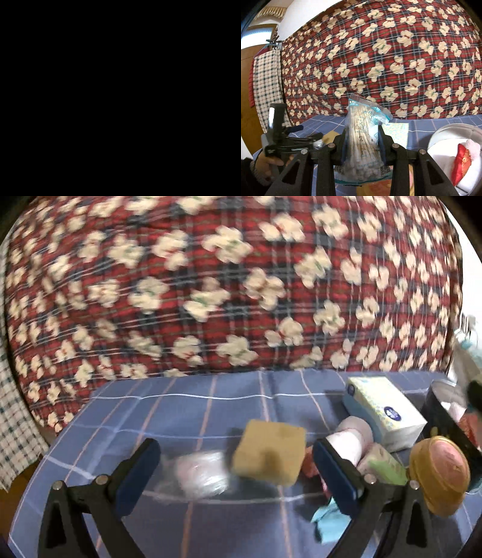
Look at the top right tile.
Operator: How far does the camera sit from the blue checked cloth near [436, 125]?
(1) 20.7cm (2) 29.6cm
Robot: 2
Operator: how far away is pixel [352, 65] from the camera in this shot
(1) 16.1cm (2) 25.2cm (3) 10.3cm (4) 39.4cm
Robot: 4
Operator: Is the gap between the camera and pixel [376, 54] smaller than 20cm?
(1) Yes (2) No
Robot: 2
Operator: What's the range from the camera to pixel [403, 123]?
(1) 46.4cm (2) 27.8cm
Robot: 2
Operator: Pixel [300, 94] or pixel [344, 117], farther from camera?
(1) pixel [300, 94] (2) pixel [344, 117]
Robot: 1
